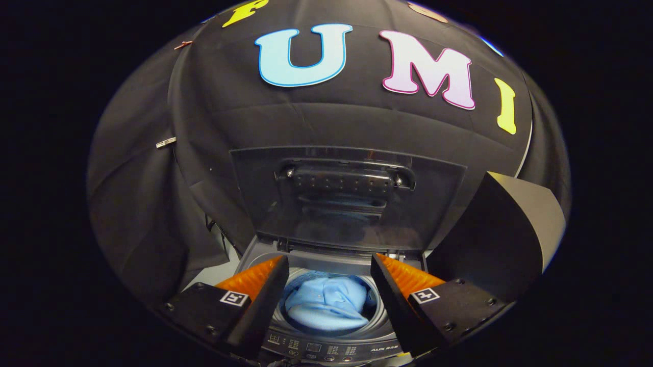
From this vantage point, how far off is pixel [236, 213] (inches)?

It's 32.1 inches away.

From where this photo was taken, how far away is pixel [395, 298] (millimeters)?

Approximately 77 millimeters.

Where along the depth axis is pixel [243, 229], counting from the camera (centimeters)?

I'd say 88.6 centimeters.

